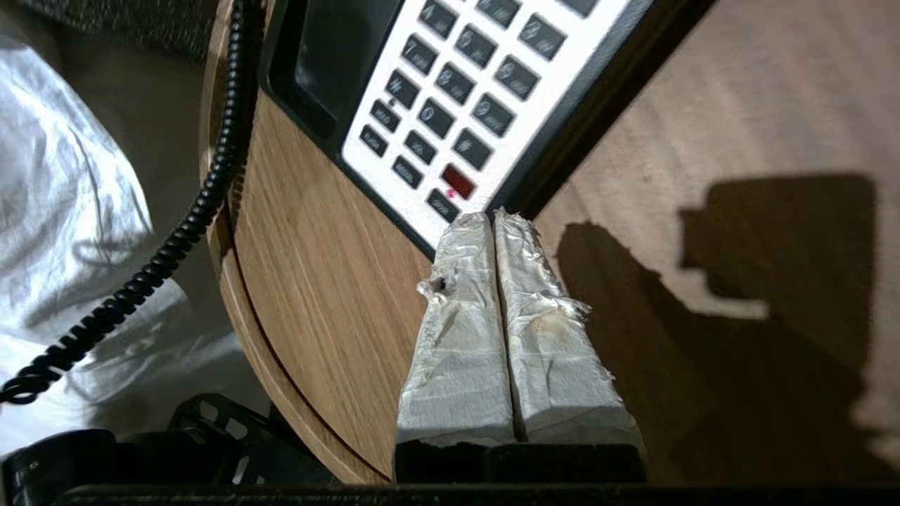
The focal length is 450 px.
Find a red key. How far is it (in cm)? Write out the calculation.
Location: (451, 176)
Edges: (444, 169), (470, 193)
Apparent size = √((470 - 444)² + (193 - 169)²) = 35 px
Actual size ≈ 1.4 cm
Distance = focal length · actual size / apparent size = 450 · 1.4 / 35 = 18.0 cm
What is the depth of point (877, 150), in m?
0.140
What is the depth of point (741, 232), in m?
0.162
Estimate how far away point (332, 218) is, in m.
0.268
